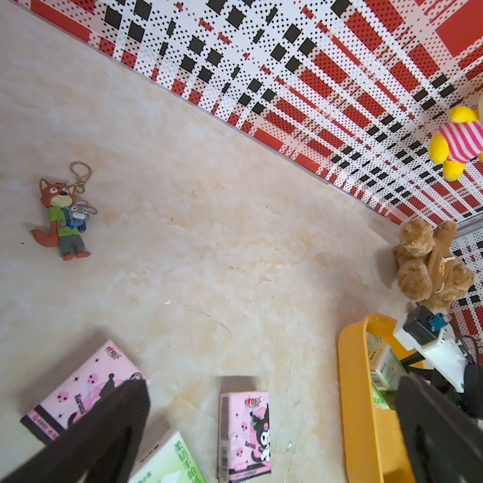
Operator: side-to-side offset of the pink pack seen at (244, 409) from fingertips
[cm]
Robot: Left: 2.9 cm.
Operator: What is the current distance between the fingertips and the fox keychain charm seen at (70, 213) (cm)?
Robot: 27.3 cm.
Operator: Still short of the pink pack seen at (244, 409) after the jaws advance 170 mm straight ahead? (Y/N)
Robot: N.
